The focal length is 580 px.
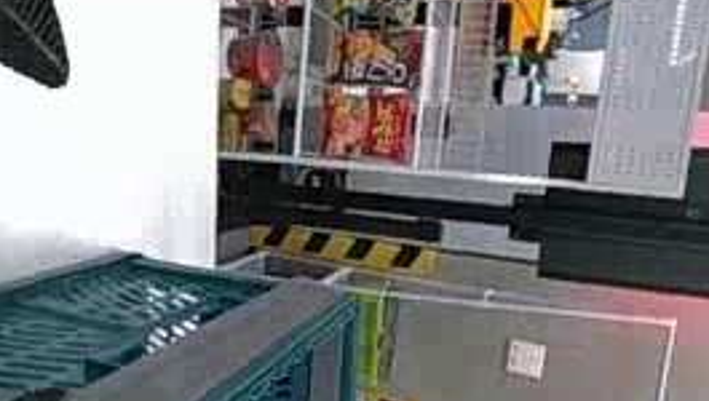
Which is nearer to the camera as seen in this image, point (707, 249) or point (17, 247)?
point (17, 247)

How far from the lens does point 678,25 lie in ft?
4.19

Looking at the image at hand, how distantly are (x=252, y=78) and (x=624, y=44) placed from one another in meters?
0.85

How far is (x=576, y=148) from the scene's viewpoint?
146.8cm

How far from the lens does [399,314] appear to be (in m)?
2.33

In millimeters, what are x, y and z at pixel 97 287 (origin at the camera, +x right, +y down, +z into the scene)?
(-212, 72, 458)

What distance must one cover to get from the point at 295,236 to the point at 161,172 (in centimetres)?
185.4

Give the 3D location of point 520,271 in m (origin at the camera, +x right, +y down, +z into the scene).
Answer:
(0.602, 0.263, 2.173)

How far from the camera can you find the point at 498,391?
7.255 ft

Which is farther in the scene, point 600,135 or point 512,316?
point 512,316

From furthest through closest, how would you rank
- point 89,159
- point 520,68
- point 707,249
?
point 520,68 → point 707,249 → point 89,159

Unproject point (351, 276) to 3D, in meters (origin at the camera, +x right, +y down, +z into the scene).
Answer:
(-0.015, 0.302, 2.285)

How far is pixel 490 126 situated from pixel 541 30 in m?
5.51

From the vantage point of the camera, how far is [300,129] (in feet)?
4.31

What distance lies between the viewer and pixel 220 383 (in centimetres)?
29.7

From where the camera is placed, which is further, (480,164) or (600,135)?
(480,164)

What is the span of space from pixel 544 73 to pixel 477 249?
6.46 meters

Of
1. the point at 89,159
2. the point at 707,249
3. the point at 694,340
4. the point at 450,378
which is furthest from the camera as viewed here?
the point at 450,378

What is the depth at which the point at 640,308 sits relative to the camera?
6.711 feet

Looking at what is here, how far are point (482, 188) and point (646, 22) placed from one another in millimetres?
925

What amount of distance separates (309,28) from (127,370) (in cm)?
118.2

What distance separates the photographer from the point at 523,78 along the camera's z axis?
26.770 ft

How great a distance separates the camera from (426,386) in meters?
2.31
